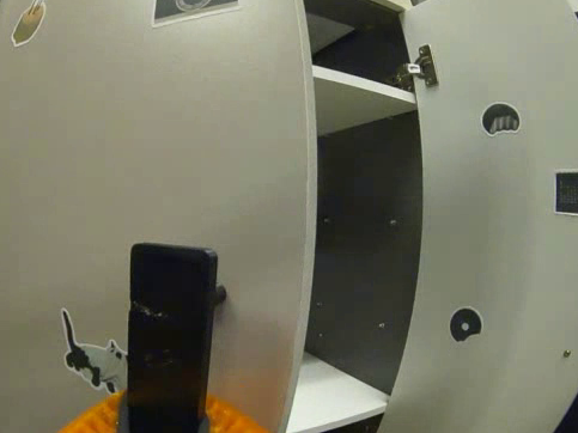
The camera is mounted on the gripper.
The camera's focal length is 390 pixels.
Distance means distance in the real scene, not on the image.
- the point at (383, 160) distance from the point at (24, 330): 29.0 cm.
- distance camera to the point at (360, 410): 26.1 cm.
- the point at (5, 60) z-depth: 13.7 cm.
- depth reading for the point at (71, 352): 13.4 cm.
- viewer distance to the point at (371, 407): 26.8 cm.
